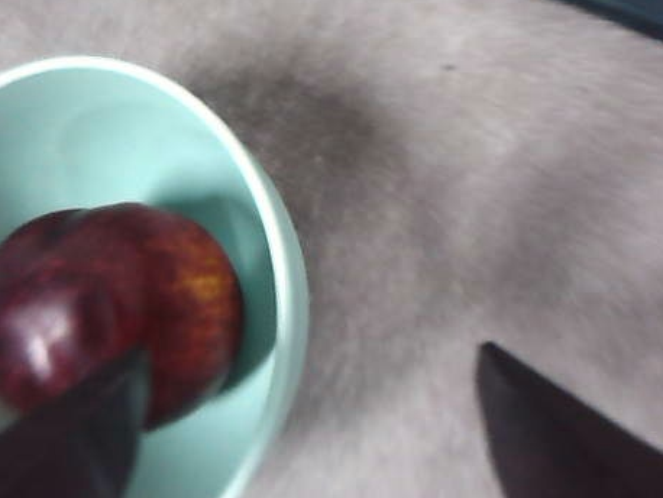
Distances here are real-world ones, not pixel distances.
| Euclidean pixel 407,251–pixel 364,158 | 2.9 cm |
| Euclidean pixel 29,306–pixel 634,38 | 15.8 cm |
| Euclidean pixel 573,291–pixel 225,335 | 8.8 cm |
